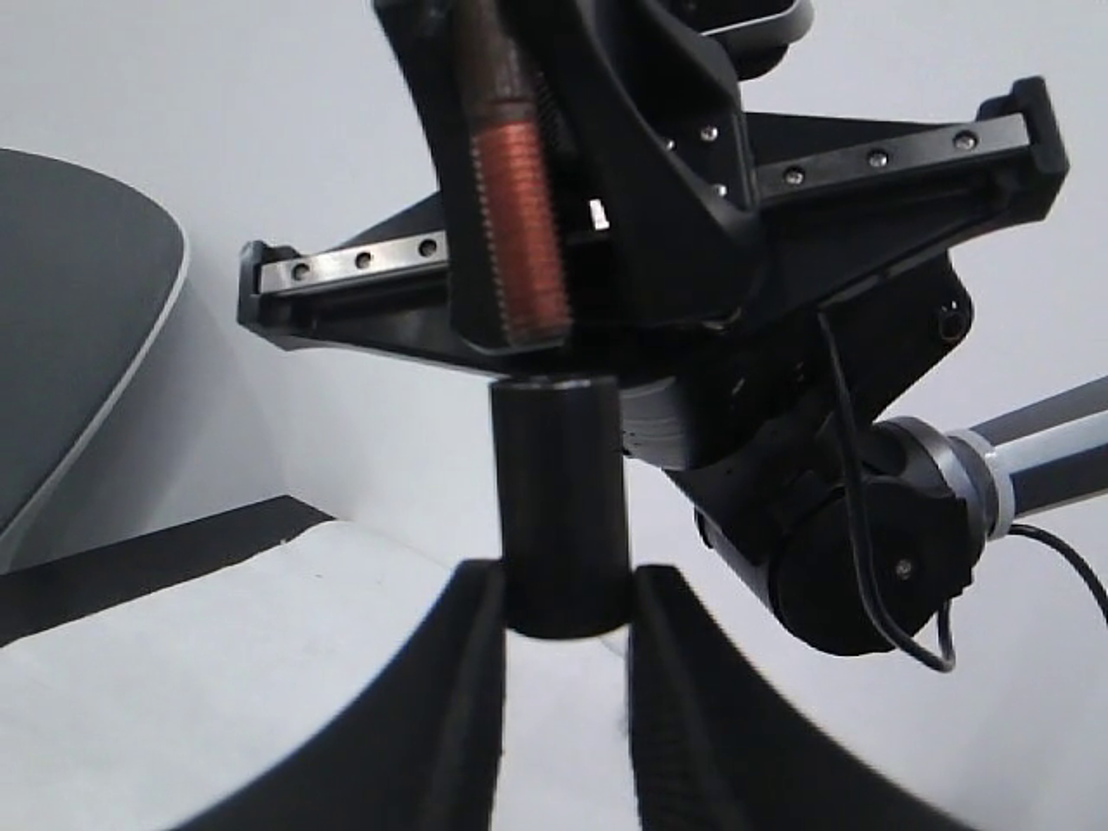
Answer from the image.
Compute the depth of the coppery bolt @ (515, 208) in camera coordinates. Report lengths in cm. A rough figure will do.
Roughly 11 centimetres.
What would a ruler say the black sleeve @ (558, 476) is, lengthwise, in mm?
Roughly 33 millimetres.
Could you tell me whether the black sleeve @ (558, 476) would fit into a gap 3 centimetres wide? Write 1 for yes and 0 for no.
1
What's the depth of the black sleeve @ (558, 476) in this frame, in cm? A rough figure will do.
Roughly 11 centimetres.
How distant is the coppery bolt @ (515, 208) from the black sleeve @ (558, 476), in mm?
Roughly 36 millimetres.
